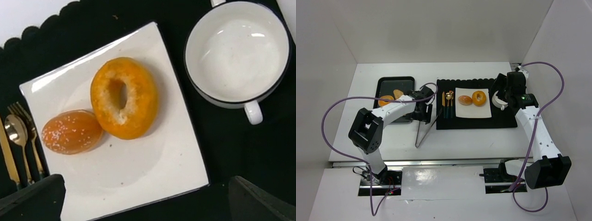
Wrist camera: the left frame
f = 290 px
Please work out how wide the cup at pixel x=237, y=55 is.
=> 107 millimetres
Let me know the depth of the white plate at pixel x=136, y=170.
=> 368 millimetres
